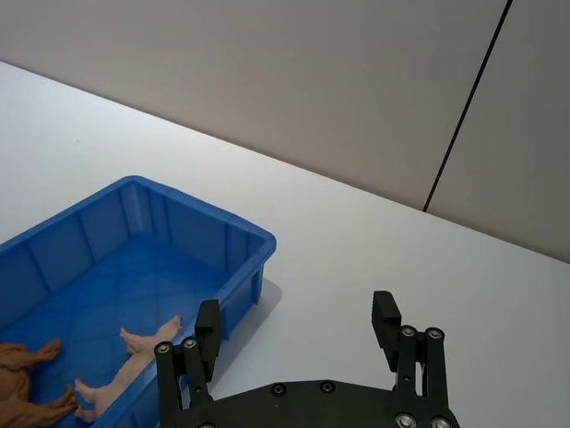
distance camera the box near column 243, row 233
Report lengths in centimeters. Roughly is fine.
It's roughly 32 cm from the lens.
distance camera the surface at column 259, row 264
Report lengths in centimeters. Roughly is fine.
It's roughly 29 cm from the lens.
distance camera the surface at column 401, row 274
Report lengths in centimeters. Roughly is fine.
It's roughly 40 cm from the lens.
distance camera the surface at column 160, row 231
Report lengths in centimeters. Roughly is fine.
It's roughly 38 cm from the lens.
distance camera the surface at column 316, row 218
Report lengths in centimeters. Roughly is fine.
It's roughly 45 cm from the lens.
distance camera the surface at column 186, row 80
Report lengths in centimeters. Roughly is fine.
It's roughly 58 cm from the lens.
